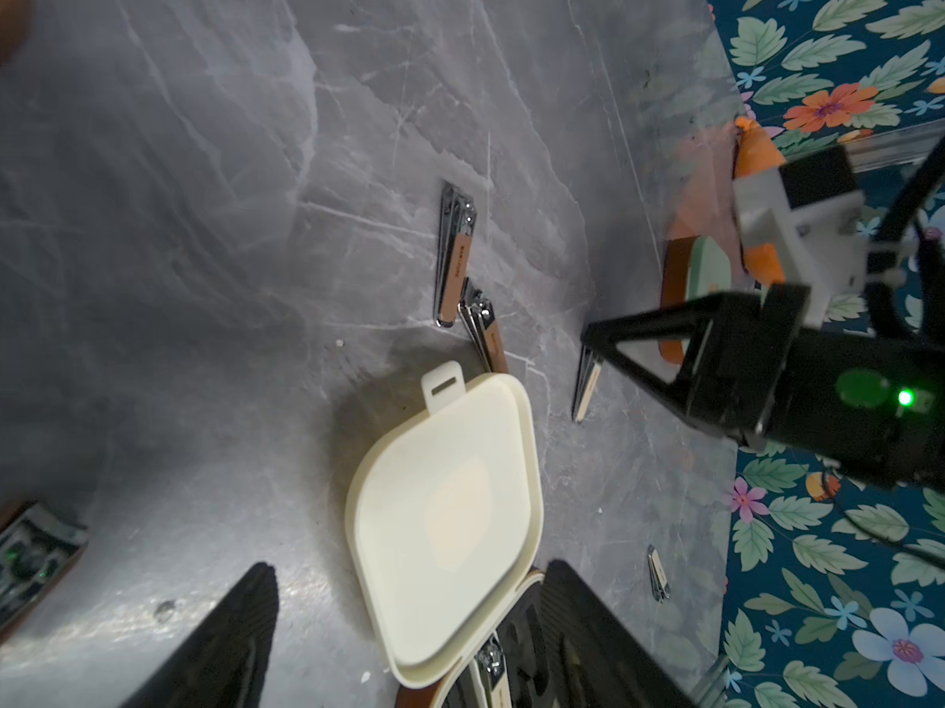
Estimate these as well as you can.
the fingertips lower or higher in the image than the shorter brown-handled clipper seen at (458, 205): lower
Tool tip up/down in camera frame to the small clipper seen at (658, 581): down
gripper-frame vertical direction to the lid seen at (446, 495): down
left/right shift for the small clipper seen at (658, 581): 23.4cm to the right
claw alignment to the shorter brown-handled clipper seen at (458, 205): 1.8cm to the right and 6.5cm up
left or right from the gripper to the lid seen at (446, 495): right
